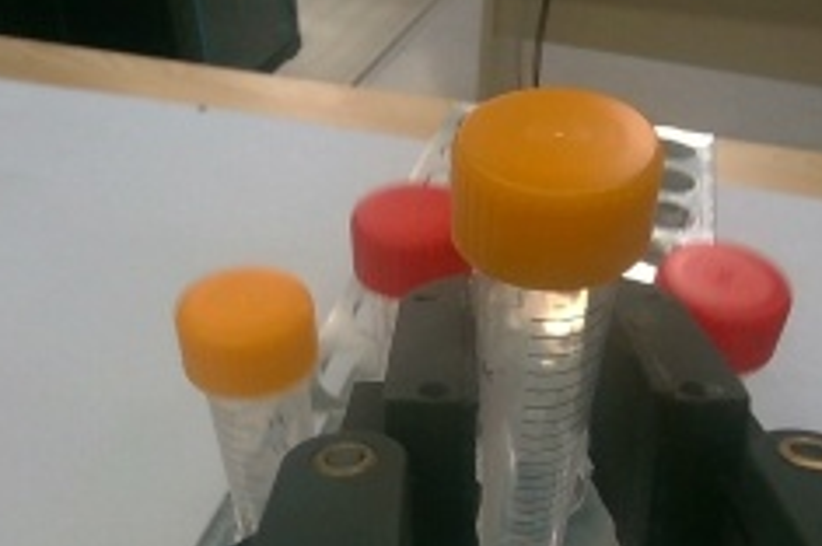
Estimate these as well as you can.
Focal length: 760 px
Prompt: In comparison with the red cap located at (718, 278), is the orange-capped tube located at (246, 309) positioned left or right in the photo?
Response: Left.

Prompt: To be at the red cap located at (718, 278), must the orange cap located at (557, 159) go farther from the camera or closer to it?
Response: Farther.

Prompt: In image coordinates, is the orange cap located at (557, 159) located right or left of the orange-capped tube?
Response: Right.

